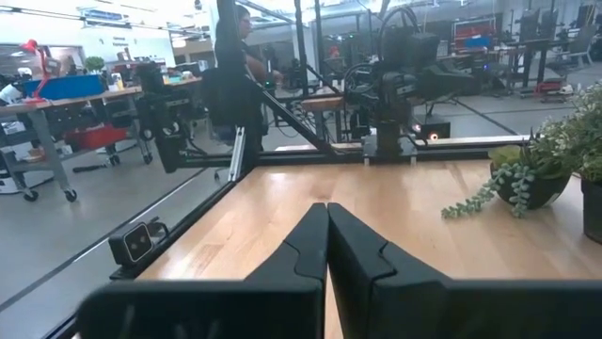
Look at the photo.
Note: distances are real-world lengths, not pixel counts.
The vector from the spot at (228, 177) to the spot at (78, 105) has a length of 3.47 m.
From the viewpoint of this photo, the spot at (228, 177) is 0.75 m away.
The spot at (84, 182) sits 3.59 m from the camera.
